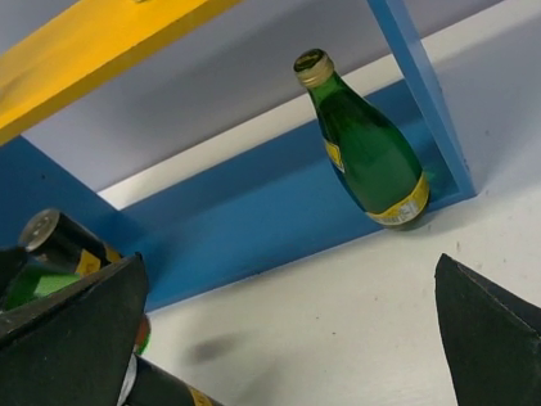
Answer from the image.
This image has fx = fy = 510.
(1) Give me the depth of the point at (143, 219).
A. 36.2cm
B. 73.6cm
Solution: B.
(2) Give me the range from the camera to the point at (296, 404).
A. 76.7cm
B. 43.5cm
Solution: B.
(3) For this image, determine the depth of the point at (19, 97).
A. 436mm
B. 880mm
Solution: A.
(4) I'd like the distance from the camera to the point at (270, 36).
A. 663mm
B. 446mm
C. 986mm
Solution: A.
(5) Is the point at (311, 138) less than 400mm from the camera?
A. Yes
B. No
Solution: B.
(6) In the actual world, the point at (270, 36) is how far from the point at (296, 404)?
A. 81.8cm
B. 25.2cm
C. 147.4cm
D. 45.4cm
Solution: D.
